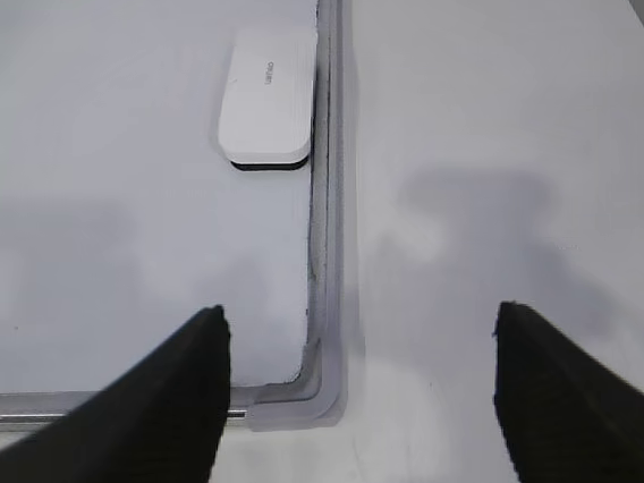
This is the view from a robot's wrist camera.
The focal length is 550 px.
For a two-finger grasp, how wide is the eraser? Answer in a sentence.
The breadth of the eraser is about 6.1 centimetres.
Camera-to-blackboard range? Answer in a sentence.
The blackboard appears at a camera distance of 39.1 centimetres.
Guess how far the eraser is from the lens. Answer in a sentence.
In this image, the depth of the eraser is roughly 37.9 centimetres.
